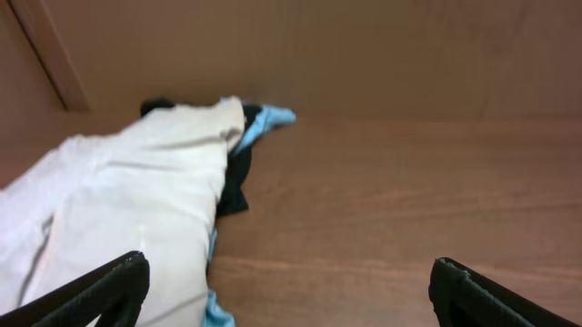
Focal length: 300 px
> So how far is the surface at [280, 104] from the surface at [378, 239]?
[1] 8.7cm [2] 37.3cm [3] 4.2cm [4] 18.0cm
2
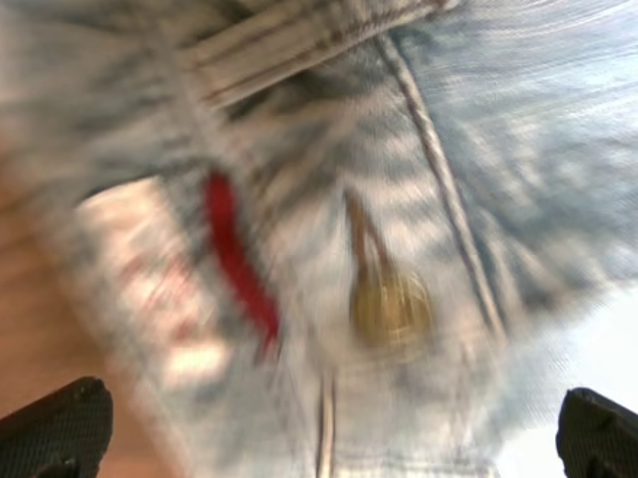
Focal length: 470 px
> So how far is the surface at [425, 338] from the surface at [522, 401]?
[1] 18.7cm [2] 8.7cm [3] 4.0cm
3
